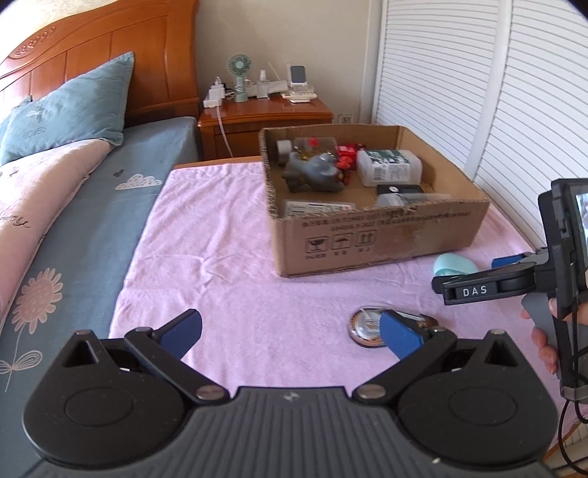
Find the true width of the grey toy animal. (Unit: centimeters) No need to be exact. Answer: 4 cm
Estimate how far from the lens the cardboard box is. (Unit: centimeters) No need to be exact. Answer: 25 cm
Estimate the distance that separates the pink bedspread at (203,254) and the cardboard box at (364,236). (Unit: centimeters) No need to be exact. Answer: 17 cm
